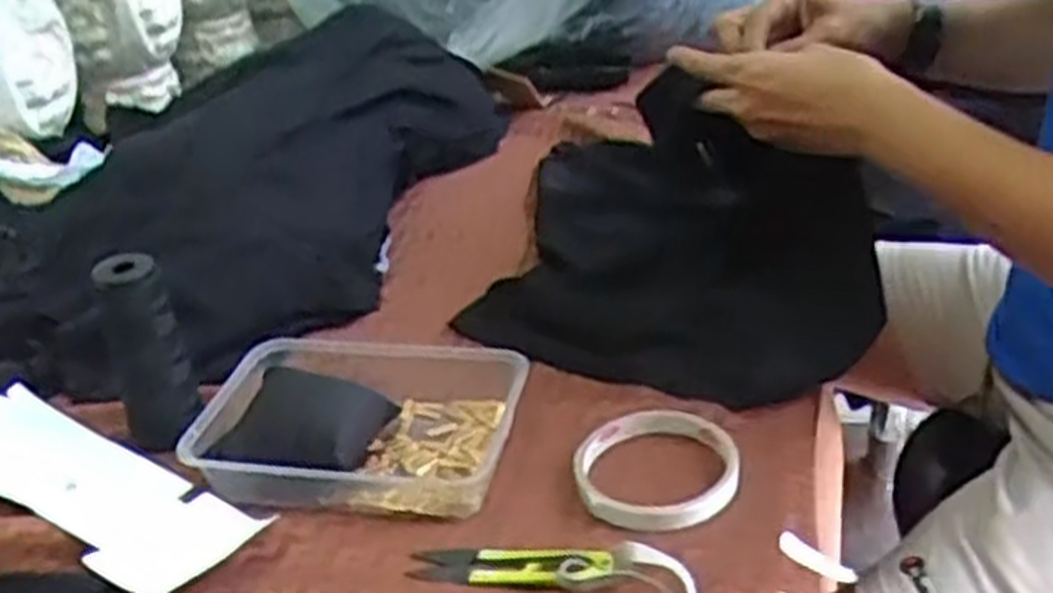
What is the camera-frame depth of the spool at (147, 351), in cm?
60.7
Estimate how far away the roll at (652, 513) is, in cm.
56.3
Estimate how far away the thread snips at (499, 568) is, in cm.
51.1
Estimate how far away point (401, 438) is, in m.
0.583
